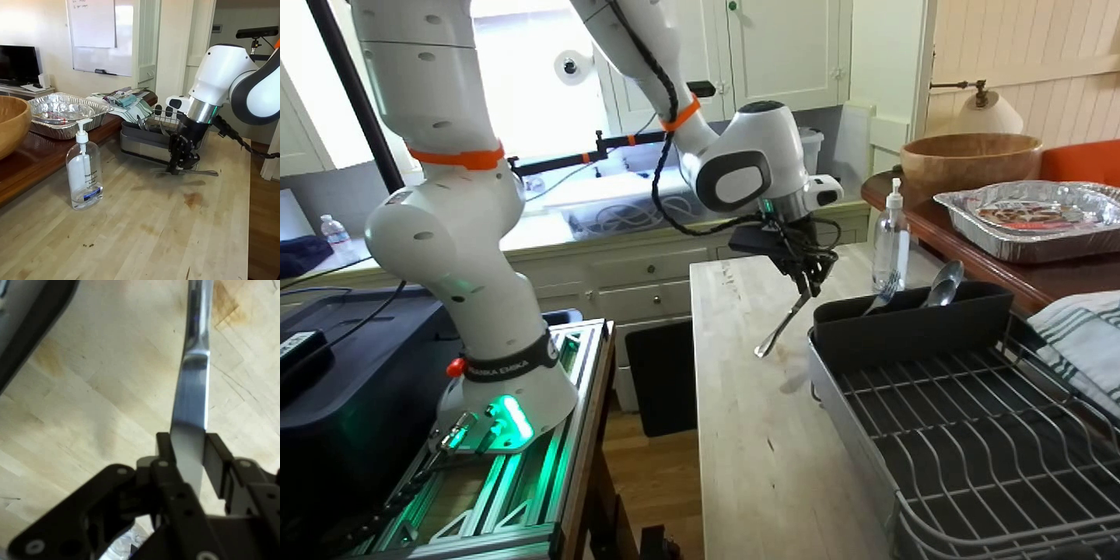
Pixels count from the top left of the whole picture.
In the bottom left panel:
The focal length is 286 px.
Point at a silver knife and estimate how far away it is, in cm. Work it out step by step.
Pixel: (193, 393)
Edge pixels: (176, 386), (209, 389)
Span in the image = √((209 - 176)² + (389 - 386)²) = 33 px
True span ≈ 1.7 cm
Distance = focal length × true span / span in the image = 286 × 1.7 / 33 = 14.7 cm
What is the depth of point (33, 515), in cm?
38.7
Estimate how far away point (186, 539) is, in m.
0.075
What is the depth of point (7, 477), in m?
0.349
